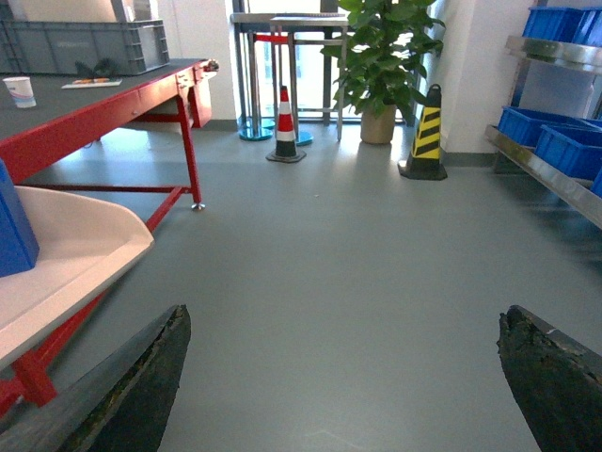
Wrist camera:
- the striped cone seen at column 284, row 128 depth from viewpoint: 2952 mm.
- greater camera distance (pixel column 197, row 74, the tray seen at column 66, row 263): Pixel column 197, row 74.
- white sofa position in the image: No white sofa visible.
